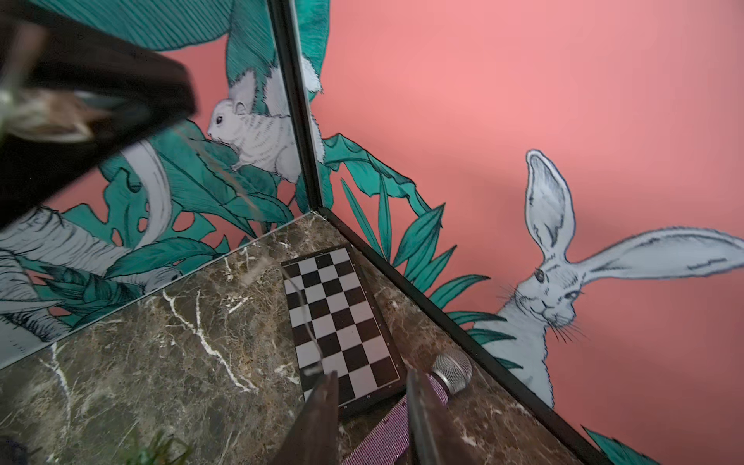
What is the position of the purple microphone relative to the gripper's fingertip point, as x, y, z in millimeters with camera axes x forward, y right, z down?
[212, 17, 178]
